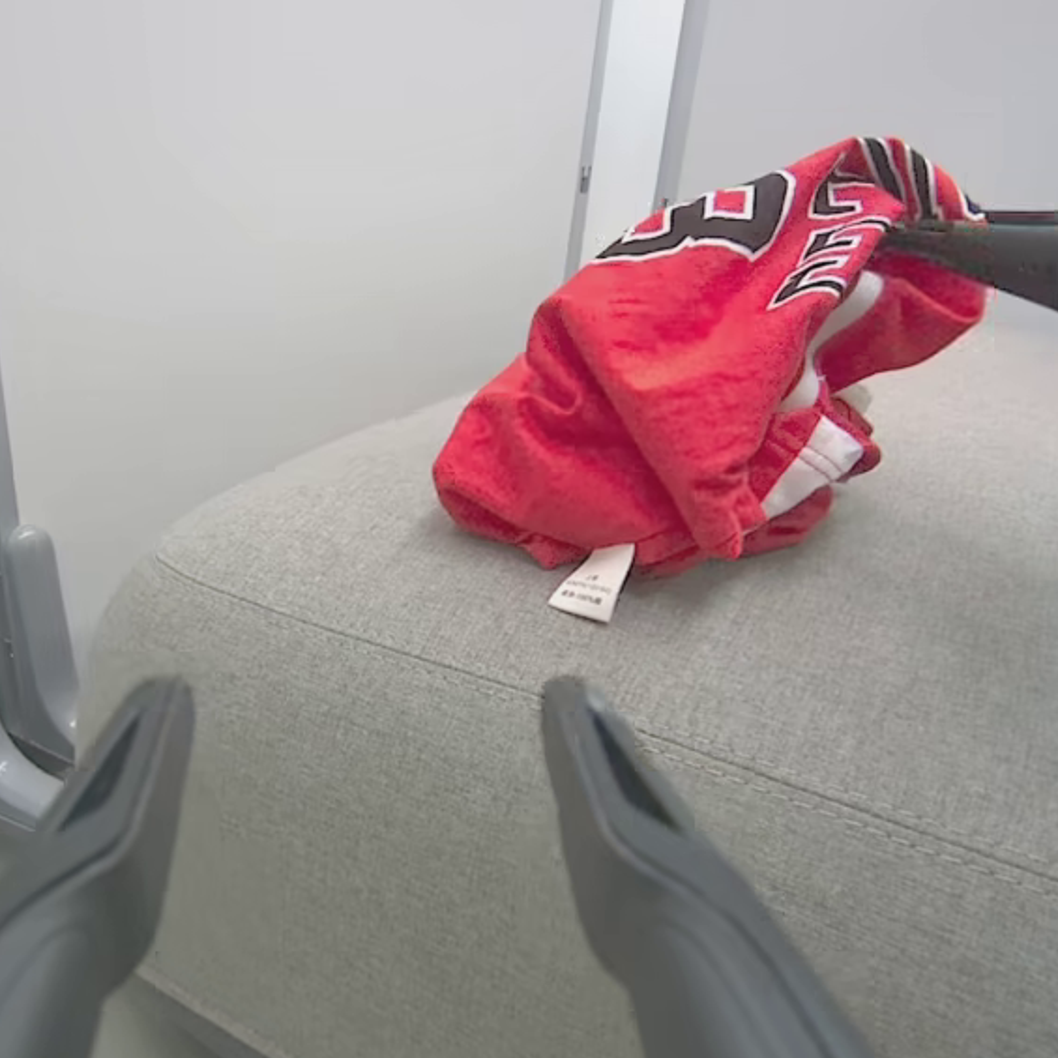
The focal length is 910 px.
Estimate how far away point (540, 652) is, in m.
0.33
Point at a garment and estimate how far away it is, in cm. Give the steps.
Position in the image: (665, 435)
Edge pixels: (537, 559), (925, 160)
Size in the image = sqrt((925 - 537)**2 + (559 - 160)**2) = 557 px
Physical size ~ 20.4 cm
Depth = focal length * physical size / size in the image = 910 * 20.4 / 557 = 33.3 cm
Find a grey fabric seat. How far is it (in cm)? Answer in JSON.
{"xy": [1057, 744], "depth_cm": 27.2}
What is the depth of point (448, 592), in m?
0.36
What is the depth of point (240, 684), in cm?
37.4
